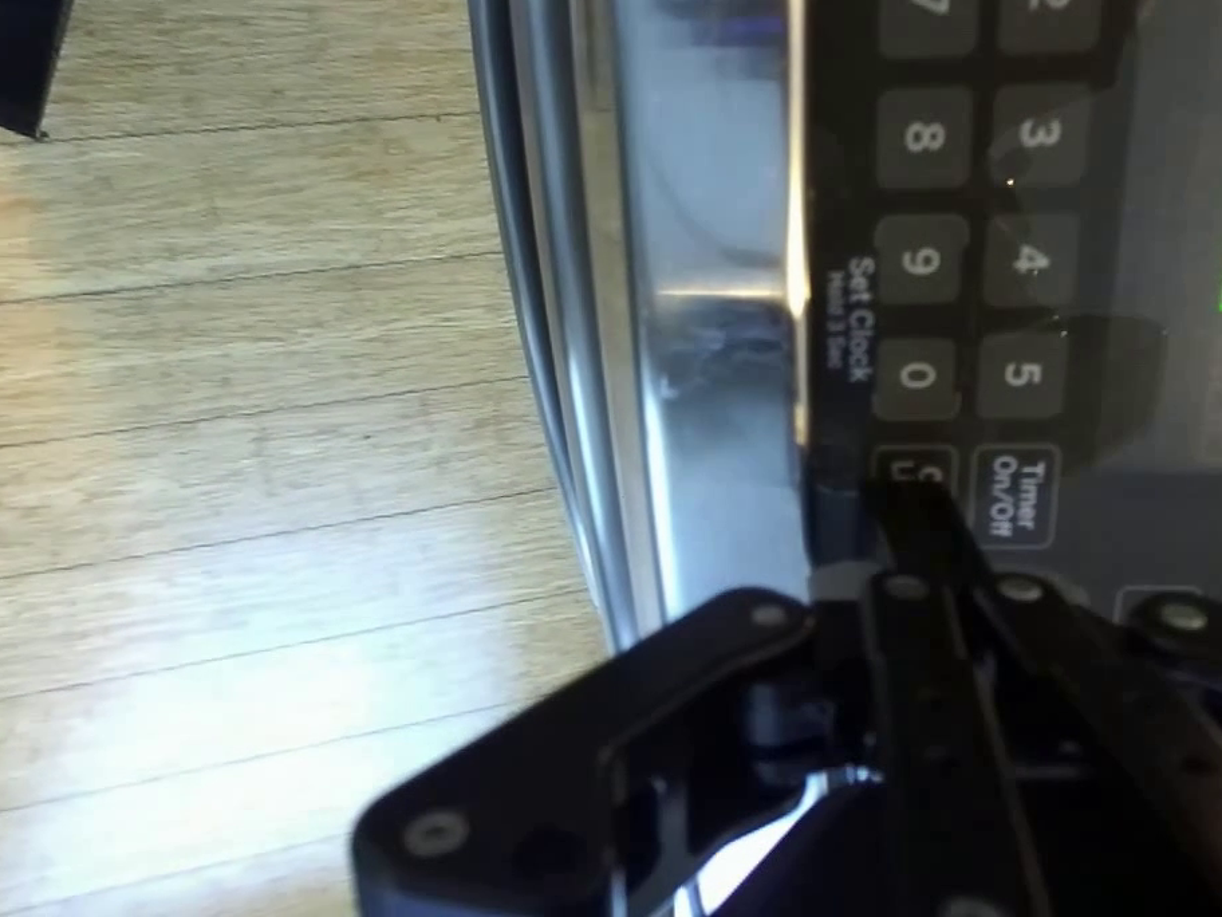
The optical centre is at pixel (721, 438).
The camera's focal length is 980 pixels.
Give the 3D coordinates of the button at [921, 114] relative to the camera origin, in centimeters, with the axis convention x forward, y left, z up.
(14.7, -3.0, 4.8)

